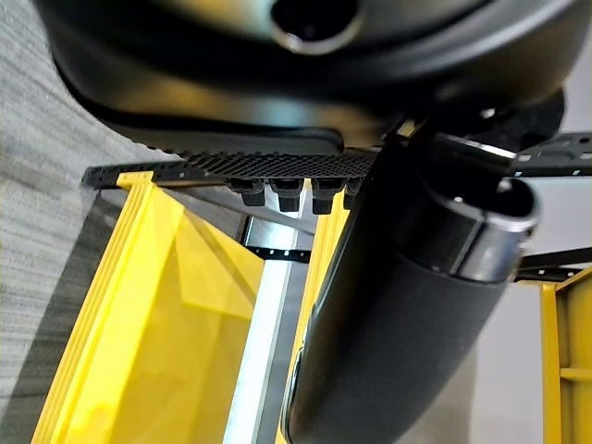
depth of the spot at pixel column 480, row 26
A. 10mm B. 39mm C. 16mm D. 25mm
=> B.
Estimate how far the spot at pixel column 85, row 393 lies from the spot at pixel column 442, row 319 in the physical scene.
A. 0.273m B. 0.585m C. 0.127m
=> B.
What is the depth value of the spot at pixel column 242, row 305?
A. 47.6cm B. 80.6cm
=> B.
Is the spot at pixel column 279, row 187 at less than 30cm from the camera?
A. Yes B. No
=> A.
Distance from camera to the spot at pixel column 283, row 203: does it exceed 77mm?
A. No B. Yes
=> B.
